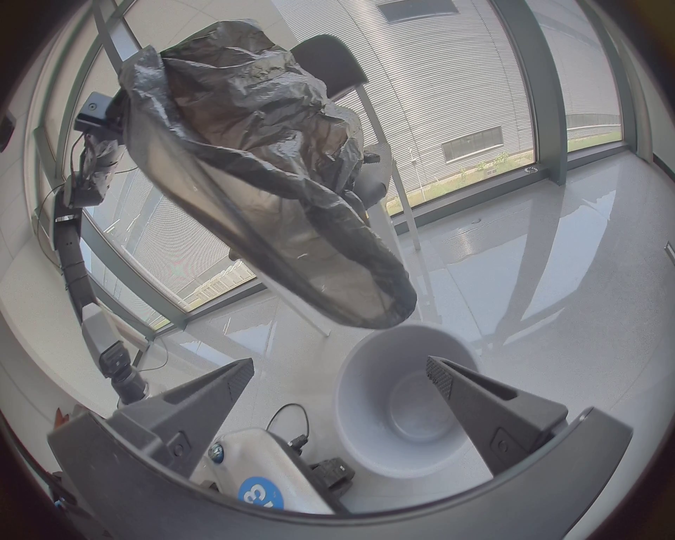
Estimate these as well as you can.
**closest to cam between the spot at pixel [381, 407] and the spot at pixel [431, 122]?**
the spot at pixel [381, 407]

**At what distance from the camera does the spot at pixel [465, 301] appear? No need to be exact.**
approx. 47 centimeters

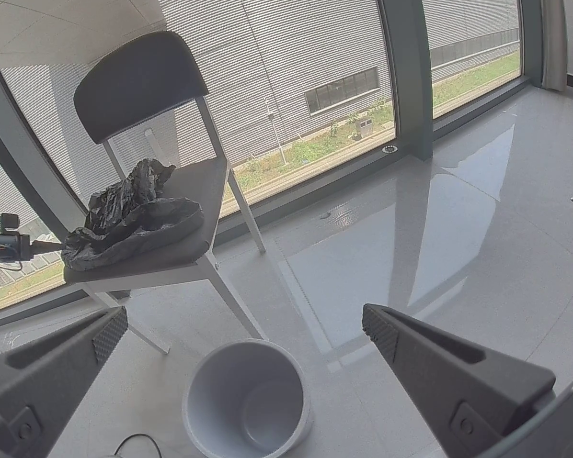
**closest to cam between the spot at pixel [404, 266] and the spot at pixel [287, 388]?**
the spot at pixel [287, 388]

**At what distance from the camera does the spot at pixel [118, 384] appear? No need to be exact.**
approx. 64 centimeters

